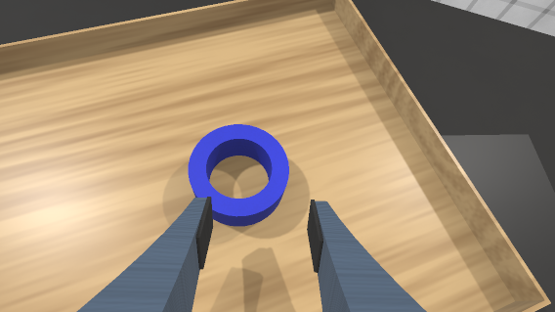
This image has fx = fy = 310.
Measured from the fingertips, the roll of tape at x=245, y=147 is 0.049 metres away.
